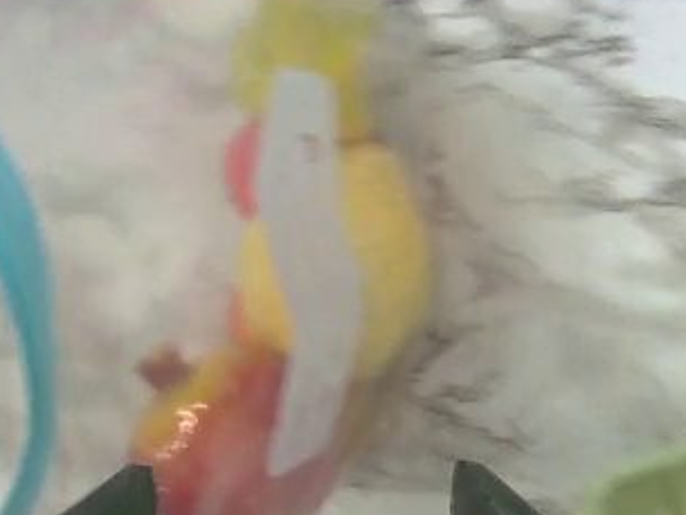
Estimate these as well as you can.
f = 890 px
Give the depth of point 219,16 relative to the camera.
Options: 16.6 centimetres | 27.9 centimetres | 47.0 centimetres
47.0 centimetres
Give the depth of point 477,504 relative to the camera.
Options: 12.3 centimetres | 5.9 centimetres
12.3 centimetres
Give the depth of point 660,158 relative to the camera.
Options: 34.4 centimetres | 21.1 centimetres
34.4 centimetres
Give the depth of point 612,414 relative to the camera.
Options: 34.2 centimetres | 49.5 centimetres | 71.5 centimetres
34.2 centimetres
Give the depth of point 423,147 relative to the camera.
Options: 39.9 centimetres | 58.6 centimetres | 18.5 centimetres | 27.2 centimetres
39.9 centimetres
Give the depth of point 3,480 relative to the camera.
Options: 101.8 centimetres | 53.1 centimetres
53.1 centimetres
